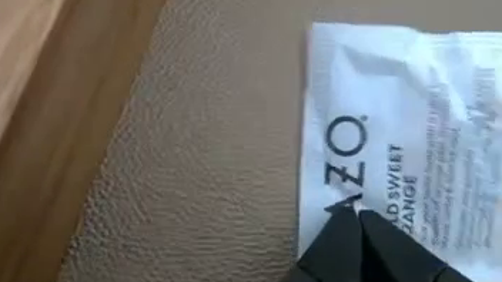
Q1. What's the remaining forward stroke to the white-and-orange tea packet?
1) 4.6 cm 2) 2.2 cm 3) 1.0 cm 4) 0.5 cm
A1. 2) 2.2 cm

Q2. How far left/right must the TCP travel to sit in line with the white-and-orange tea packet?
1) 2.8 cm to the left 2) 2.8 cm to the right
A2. 2) 2.8 cm to the right

